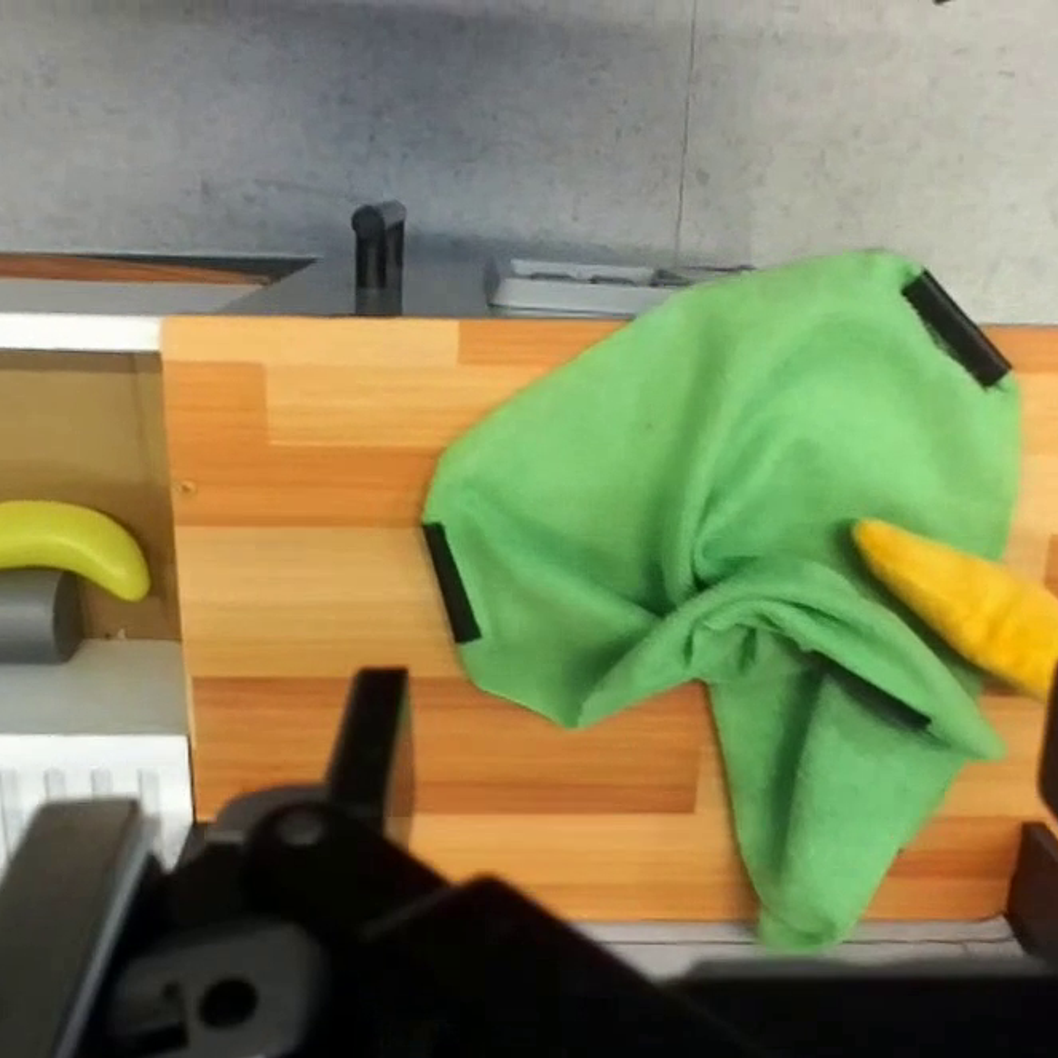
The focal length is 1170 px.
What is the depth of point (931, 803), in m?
0.401
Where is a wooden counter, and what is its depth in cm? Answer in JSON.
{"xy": [313, 479], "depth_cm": 42.9}
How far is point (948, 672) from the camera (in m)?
0.373
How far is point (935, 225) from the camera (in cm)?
90.0
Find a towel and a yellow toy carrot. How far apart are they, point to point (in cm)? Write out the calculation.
Towel: pixel (600, 497), depth ≈ 39.6 cm
Yellow toy carrot: pixel (974, 605), depth ≈ 38.3 cm
Gap in the image plane ≈ 12.7 cm
Depth gap = 39.6 - 38.3 = 1.3 cm
Total distance = sqrt(gap in the image plane^2 + depth gap^2) = sqrt(12.7^2 + 1.3^2) = 12.8 cm
